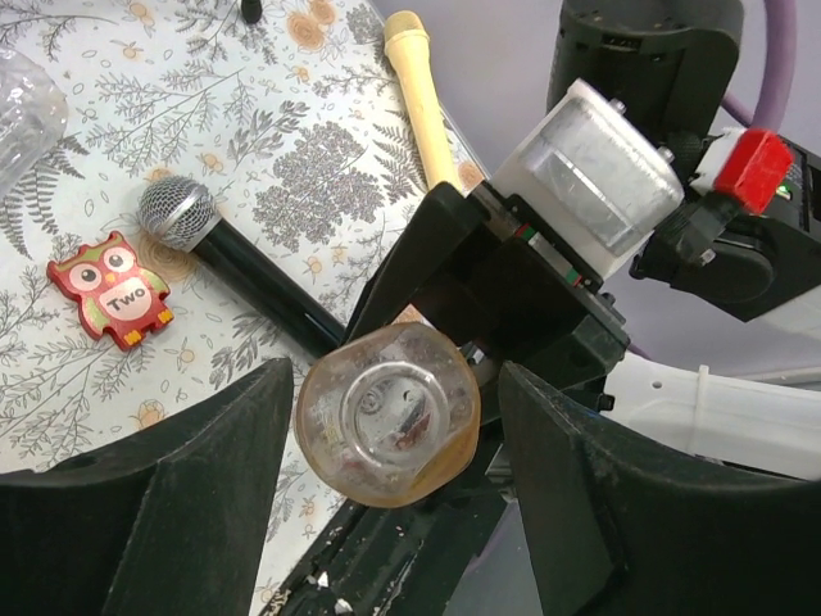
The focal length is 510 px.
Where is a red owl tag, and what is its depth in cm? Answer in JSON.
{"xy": [110, 289], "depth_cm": 32.1}
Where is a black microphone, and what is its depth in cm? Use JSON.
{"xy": [245, 268], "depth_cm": 36.4}
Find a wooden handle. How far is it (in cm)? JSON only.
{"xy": [422, 90], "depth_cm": 53.8}
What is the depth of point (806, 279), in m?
0.223
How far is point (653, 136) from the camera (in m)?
0.213
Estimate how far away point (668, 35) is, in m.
0.181
